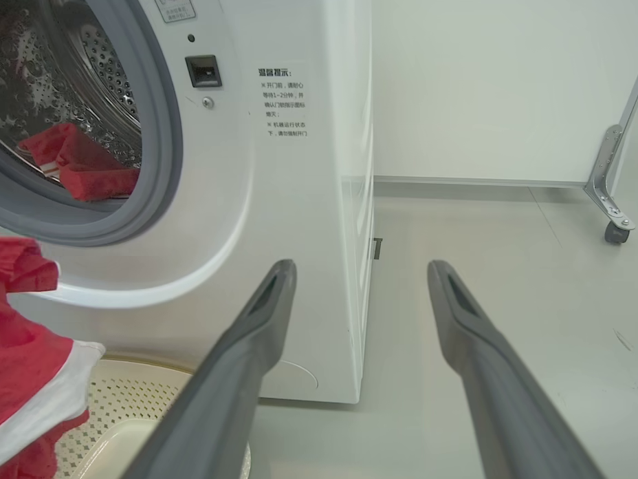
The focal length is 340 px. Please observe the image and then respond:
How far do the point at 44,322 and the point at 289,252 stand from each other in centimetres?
37.3

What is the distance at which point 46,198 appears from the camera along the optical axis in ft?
1.390

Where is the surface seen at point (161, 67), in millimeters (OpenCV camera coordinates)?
(-117, -129, 269)

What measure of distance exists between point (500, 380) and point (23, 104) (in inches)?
29.82

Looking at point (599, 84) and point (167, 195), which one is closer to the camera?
point (167, 195)

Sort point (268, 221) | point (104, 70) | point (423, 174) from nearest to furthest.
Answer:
point (268, 221) < point (104, 70) < point (423, 174)

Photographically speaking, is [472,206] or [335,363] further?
[472,206]

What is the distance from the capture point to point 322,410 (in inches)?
20.17

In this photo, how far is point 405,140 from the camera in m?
0.912

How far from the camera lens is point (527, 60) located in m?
0.757

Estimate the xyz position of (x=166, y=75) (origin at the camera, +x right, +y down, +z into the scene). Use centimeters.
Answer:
(-11.6, -12.4, 27.2)

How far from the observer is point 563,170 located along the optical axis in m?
0.868

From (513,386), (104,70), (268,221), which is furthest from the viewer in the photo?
(104,70)

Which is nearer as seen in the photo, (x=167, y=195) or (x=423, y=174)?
(x=167, y=195)

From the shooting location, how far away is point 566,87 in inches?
30.33

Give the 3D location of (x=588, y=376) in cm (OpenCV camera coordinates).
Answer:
(44.4, 22.4, 49.4)

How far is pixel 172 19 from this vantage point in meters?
0.249

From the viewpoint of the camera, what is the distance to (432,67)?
808mm

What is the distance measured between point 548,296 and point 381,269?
0.360 meters

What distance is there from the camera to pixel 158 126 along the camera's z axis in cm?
29.4

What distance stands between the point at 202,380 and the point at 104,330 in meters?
0.467

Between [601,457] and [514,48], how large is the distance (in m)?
0.817

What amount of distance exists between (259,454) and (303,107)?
468mm
